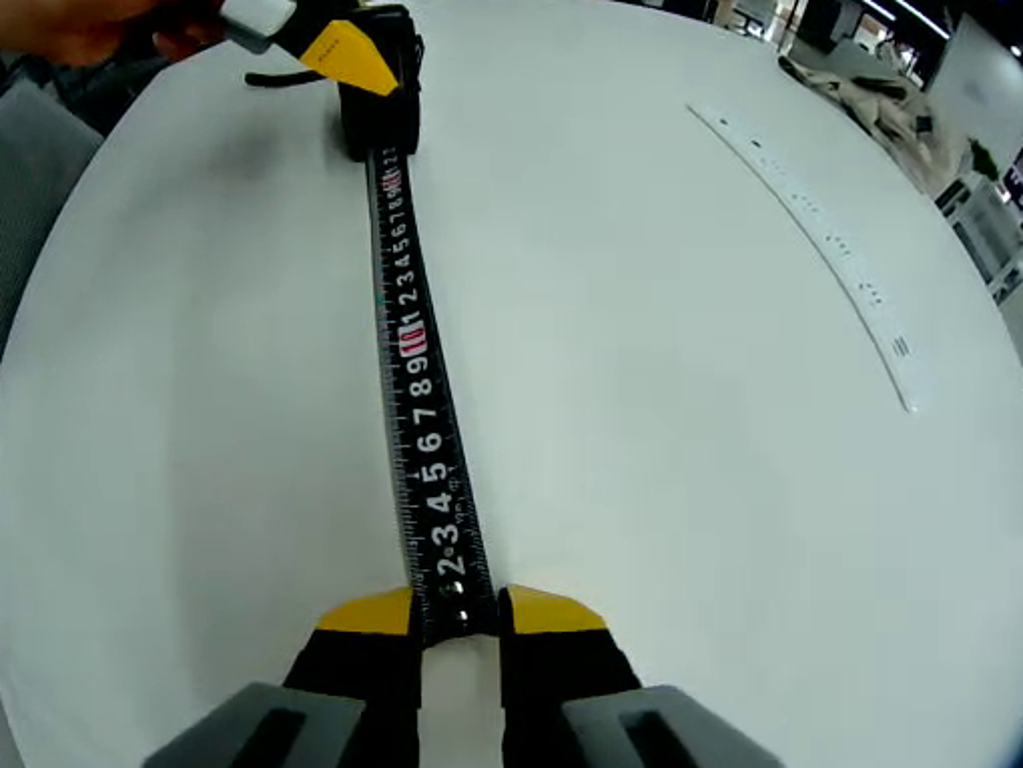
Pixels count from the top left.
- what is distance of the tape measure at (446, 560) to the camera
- 11.4 centimetres
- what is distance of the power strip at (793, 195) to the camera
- 22.6 centimetres
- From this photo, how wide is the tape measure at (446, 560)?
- 2.2 centimetres
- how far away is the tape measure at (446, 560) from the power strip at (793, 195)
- 34.2 centimetres
